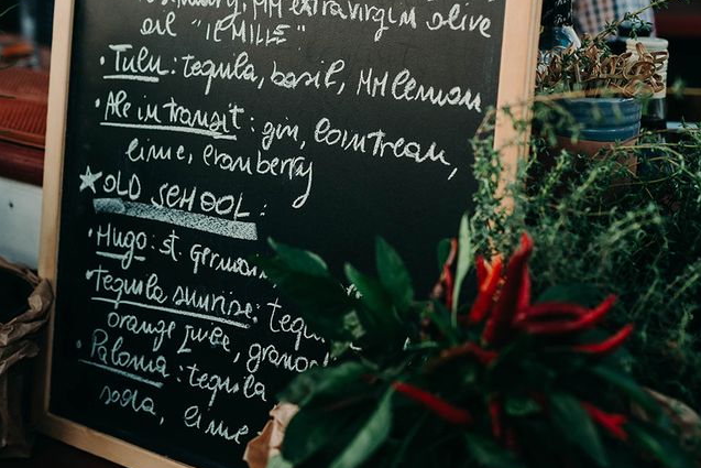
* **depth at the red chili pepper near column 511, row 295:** 0.98 m
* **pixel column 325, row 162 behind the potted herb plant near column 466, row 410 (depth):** 0.30 m
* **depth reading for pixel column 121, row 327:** 1.40 m
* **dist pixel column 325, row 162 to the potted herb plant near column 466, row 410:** 0.35 m
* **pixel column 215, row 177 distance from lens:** 1.34 m
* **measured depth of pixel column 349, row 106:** 1.27 m
